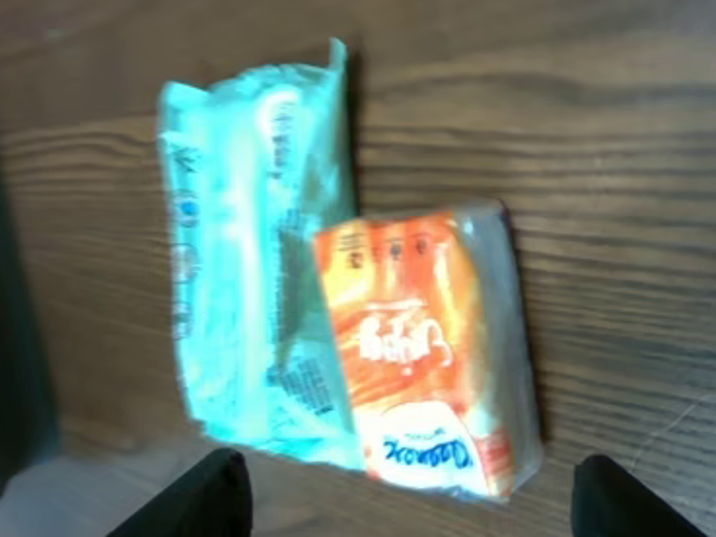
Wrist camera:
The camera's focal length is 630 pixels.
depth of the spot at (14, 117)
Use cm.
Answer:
35.2cm
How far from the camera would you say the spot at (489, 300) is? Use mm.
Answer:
155mm
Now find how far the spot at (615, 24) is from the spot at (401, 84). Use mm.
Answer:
63mm
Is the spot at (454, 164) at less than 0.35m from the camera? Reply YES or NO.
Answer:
YES
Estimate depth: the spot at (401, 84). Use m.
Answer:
0.182m
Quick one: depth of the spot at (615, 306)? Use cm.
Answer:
15.3cm
